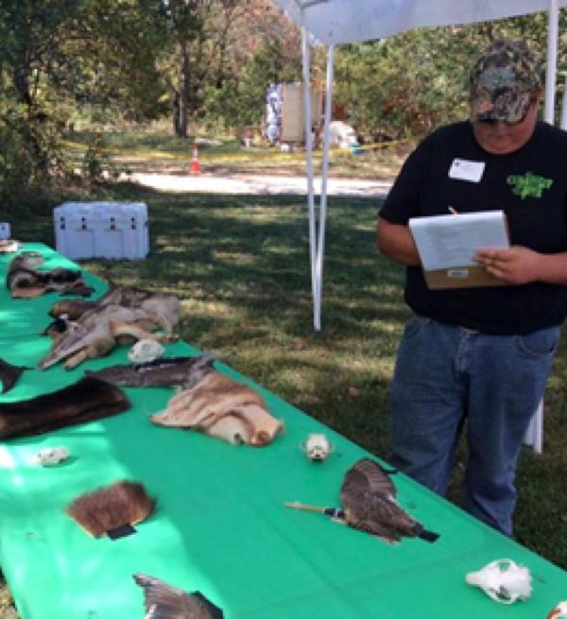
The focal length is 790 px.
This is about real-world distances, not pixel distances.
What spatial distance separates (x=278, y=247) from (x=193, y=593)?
6.50m

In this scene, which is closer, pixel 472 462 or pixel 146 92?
pixel 472 462

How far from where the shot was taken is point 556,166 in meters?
1.97

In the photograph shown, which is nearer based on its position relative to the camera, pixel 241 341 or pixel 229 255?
pixel 241 341

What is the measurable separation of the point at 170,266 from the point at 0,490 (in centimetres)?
494

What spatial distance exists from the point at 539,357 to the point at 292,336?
2995 mm

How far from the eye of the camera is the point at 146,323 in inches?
129

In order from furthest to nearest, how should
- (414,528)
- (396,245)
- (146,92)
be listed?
(146,92) > (396,245) > (414,528)

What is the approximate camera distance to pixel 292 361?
4.64 m

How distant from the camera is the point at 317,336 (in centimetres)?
510

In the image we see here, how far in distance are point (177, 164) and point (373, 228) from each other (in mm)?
8373

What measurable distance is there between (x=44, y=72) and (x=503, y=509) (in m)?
10.1

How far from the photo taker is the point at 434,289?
6.97 ft

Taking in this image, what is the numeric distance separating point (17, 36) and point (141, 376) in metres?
6.01

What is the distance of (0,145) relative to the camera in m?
8.88

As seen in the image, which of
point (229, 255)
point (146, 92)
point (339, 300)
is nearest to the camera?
point (339, 300)

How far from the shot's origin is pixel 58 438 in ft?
7.50

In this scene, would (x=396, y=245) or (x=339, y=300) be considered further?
(x=339, y=300)

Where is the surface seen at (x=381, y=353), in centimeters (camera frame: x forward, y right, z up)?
(484, 60, -27)

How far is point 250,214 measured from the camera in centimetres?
1002

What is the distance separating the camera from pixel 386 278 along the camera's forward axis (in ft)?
22.1

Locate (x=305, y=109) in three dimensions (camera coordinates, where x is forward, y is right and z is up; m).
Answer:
(4.73, 0.13, 1.20)

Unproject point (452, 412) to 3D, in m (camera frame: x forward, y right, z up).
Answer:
(2.28, 0.49, -0.30)
